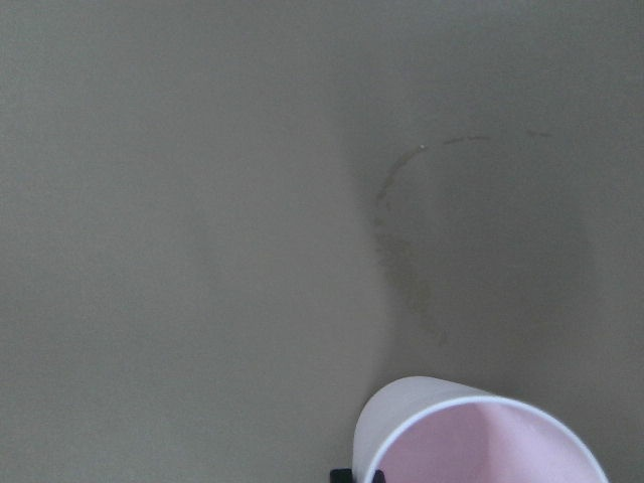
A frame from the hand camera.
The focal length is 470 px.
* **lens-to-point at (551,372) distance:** 20.9 centimetres.
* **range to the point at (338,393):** 20.7 centimetres.
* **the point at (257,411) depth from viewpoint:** 20.6 centimetres.
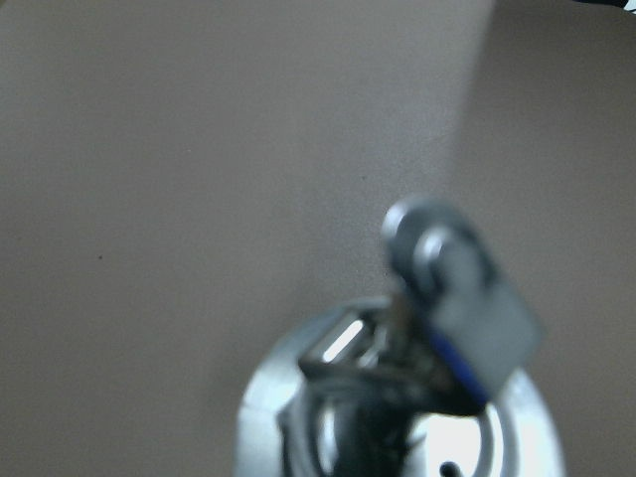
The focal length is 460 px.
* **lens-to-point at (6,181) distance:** 29.8 centimetres.
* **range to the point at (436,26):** 37.5 centimetres.
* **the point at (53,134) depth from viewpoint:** 31.6 centimetres.
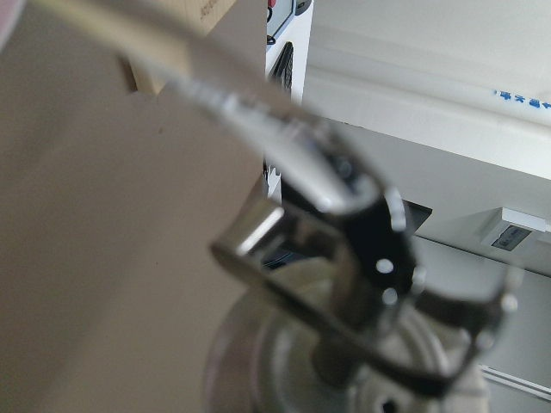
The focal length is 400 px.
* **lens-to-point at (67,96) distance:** 25.0 centimetres.
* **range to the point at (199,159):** 48.1 centimetres.
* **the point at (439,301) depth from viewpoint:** 23.5 centimetres.
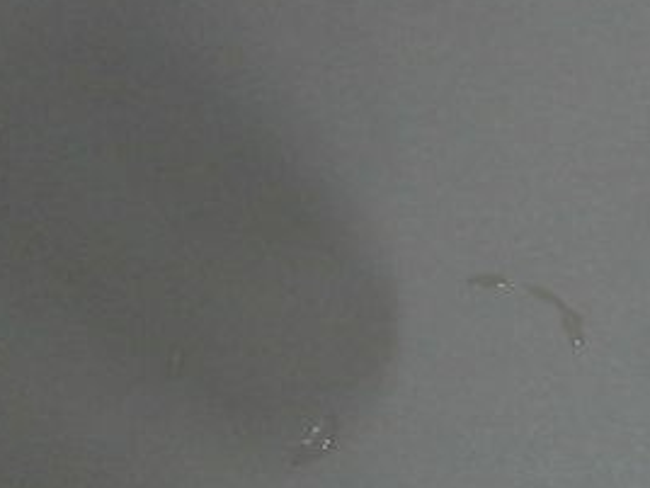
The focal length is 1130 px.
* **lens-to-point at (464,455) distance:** 30.0 centimetres.
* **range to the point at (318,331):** 29.1 centimetres.
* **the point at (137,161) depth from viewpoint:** 28.0 centimetres.
